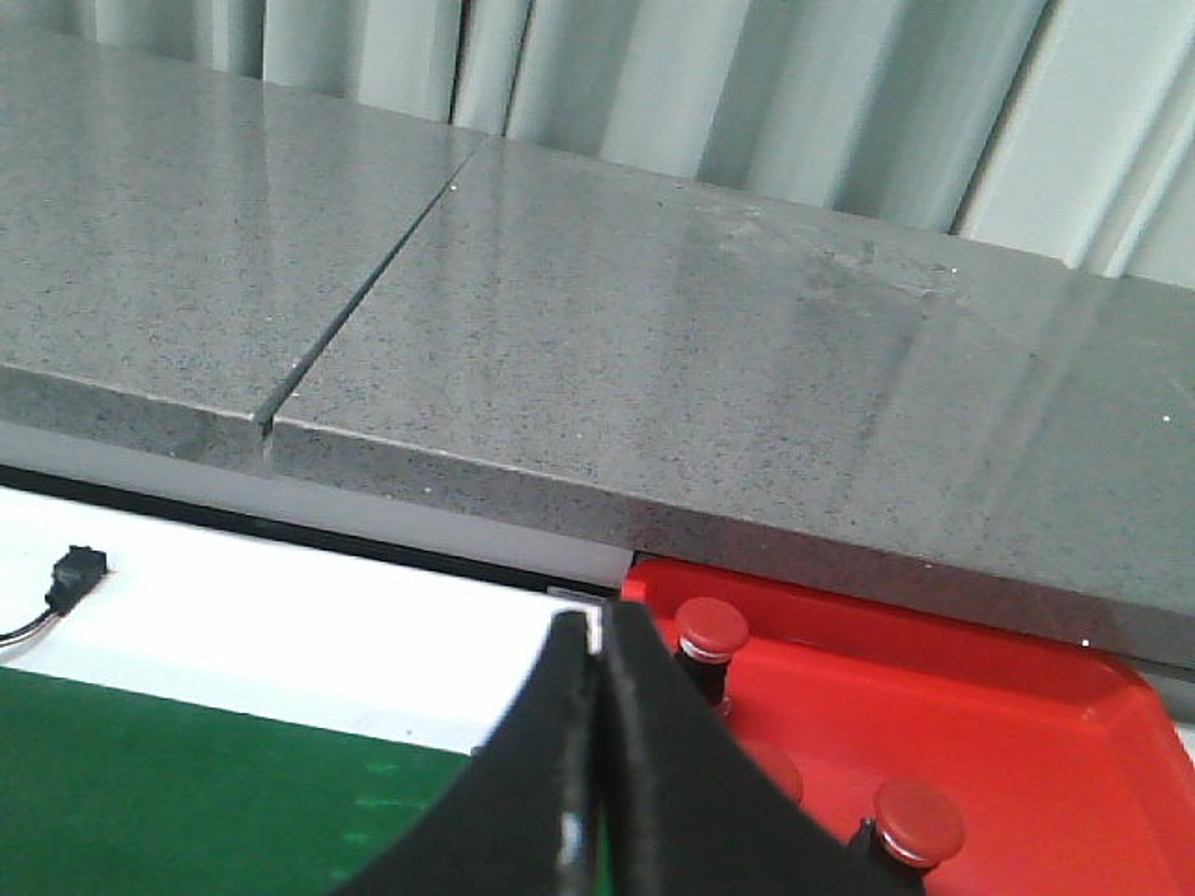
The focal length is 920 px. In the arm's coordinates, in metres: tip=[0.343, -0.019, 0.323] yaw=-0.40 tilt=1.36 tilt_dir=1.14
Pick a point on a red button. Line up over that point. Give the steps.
Red button: at (919, 822)
Where the gripper would land: below the image
Error right in the image ≈ 0.172 m
Error up in the image ≈ 0.162 m
Image right, in the arm's axes = (cos(yaw), sin(yaw)) = (cos(-0.40), sin(-0.40)) = (0.921, -0.389)
Image up, in the arm's axes = (-sin(yaw), cos(yaw)) = (0.389, 0.921)
Move = error right × image right + error up × image up = 0.172 × (0.921, -0.389) + 0.162 × (0.389, 0.921) = (0.221, 0.082) m
Target = tip + move = (0.343, -0.019) + (0.221, 0.082) = (0.564, 0.063) m
Distance to move = √(0.221² + 0.082²) = 0.236 m
Lined up before moving (within 0.02 m)? 0.236 ≥ 0.02, so no
